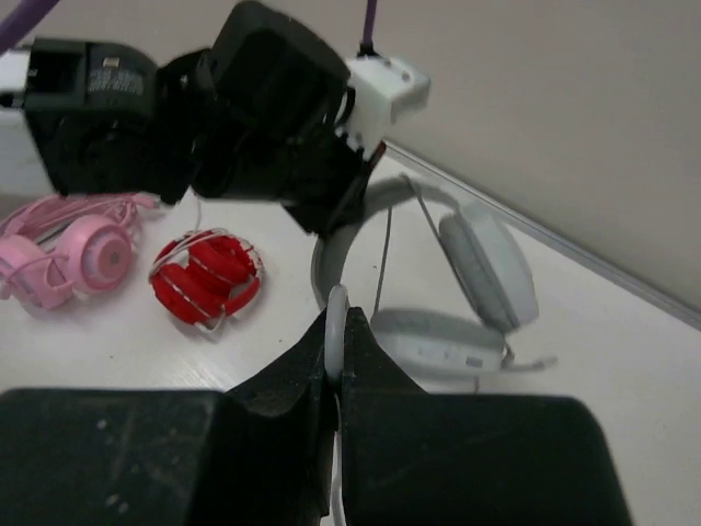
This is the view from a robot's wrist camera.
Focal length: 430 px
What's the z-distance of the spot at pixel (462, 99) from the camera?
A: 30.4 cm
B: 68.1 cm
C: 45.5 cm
B: 68.1 cm
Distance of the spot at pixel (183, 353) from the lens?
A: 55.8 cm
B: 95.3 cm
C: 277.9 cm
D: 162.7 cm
A: 55.8 cm
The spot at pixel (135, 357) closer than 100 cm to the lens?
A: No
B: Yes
B: Yes
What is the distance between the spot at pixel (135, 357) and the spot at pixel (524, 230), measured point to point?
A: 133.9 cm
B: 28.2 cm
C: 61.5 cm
C: 61.5 cm
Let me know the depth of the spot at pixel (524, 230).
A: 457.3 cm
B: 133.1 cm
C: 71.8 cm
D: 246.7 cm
C: 71.8 cm
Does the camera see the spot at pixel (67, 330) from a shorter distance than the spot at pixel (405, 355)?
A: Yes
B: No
B: No
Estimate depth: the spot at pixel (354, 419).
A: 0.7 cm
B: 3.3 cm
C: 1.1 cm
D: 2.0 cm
B: 3.3 cm
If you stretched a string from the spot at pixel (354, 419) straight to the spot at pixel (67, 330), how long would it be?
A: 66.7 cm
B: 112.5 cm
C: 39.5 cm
A: 66.7 cm
